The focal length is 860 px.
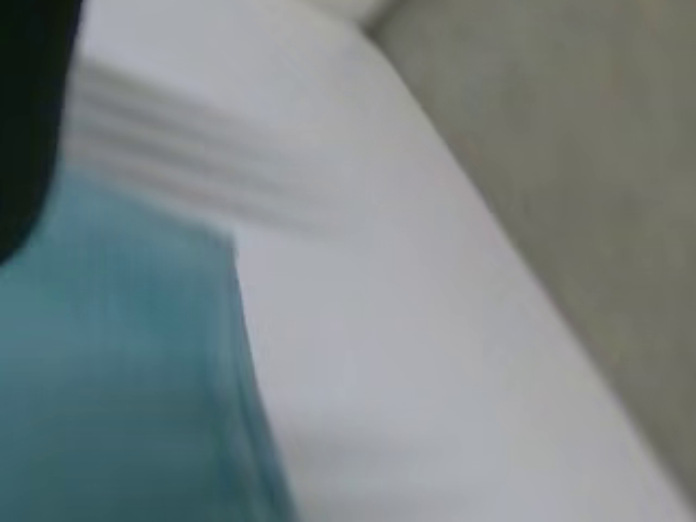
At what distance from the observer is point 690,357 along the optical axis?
24.29 inches

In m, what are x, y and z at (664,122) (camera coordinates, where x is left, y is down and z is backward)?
(-0.255, -0.111, -0.660)

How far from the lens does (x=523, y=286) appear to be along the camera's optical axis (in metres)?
0.678

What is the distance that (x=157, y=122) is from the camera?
1.512ft

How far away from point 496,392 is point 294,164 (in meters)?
0.188

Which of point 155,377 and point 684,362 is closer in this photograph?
point 155,377

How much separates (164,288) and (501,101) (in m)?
0.487

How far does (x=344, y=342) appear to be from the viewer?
436mm

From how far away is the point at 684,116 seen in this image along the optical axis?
25.55 inches

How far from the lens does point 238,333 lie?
0.382 m

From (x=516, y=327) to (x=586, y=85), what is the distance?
242 mm

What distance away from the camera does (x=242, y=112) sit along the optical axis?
0.547m

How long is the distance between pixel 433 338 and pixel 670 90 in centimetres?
31.8

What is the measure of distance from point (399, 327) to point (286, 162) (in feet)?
0.423

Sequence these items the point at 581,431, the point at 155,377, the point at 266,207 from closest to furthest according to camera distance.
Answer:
the point at 155,377, the point at 266,207, the point at 581,431

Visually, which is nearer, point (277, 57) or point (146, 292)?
point (146, 292)

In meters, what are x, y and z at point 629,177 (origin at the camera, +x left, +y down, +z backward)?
(-0.229, -0.068, -0.675)

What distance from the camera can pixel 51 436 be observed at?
0.285 m

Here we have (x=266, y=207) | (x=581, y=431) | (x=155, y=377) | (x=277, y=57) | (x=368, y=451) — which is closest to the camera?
(x=155, y=377)

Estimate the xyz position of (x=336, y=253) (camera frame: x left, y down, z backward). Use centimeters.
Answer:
(0.6, -0.5, -49.7)

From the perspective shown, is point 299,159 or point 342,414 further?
point 299,159

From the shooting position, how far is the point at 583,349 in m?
0.673

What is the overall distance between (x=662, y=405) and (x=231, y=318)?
38.2 cm
